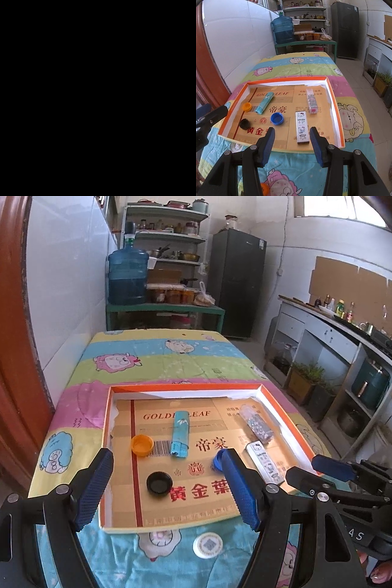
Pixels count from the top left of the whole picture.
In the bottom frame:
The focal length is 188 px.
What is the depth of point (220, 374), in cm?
44.0
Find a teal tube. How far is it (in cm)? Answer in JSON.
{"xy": [179, 433], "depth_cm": 25.9}
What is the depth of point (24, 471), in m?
0.258
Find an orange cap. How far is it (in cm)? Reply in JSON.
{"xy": [142, 444], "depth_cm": 24.6}
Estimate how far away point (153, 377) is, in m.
0.402
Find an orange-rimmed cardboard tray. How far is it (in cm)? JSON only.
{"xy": [107, 424], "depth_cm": 25.1}
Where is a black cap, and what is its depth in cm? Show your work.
Position in the image: (159, 483)
Edges: (146, 484), (173, 484)
Apparent size = 173 - 146 = 27 px
Physical size ~ 3.0 cm
Distance from the camera = focal length * physical size / apparent size = 188 * 3.0 / 27 = 20.9 cm
